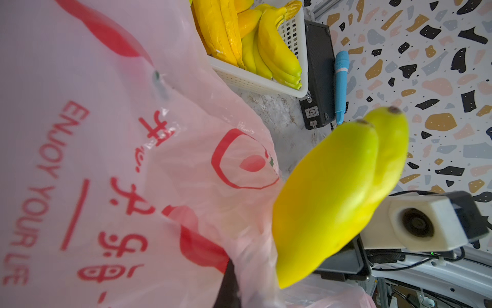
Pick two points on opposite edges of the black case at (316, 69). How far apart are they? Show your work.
True span ≈ 31.0 cm
Endpoints: (316, 23), (317, 127)
Apparent span = sqrt((317 - 316)^2 + (127 - 23)^2) = 104 px
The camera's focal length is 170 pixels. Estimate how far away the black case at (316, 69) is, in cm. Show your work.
Depth = focal length * true span / apparent span = 170 * 31.0 / 104 = 50.7 cm
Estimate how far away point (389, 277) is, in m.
0.409
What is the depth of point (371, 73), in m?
0.625
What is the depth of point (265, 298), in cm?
6.2
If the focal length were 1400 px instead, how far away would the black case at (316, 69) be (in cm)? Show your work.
Depth = focal length * true span / apparent span = 1400 * 31.0 / 104 = 417.3 cm
